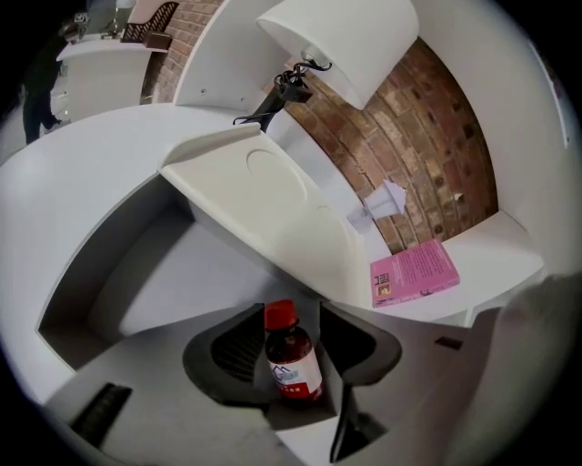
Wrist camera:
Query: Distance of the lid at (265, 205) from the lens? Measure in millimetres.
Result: ~111 mm
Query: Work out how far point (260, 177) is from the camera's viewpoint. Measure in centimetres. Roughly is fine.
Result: ~12 cm
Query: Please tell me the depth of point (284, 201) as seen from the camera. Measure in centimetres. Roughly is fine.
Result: ~13 cm
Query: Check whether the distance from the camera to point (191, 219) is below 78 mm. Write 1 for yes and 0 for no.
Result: 0
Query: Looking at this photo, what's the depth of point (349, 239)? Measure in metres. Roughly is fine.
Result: ~0.19 m
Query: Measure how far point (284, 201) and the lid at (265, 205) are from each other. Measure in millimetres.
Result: ~24 mm
